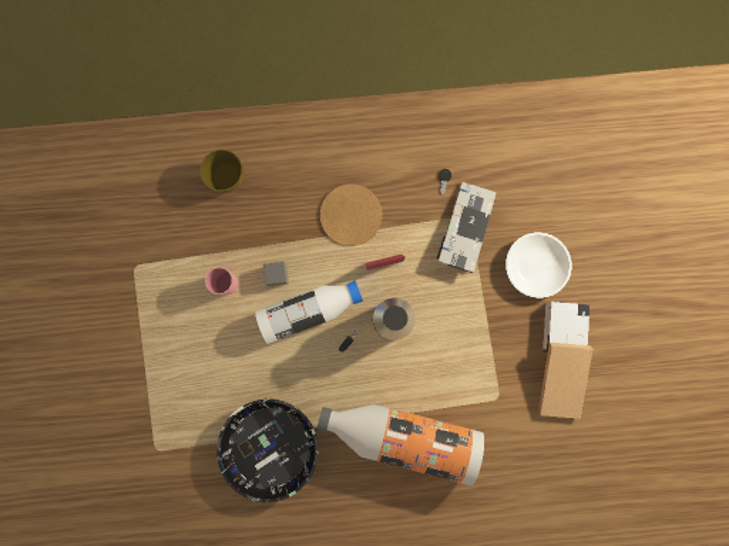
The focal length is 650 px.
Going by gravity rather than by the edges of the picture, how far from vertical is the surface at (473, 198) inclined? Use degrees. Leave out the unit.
79
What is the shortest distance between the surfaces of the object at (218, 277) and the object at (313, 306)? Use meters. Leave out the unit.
0.04
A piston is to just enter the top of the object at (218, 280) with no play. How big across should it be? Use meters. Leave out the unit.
0.03
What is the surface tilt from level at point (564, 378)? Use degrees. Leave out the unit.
20
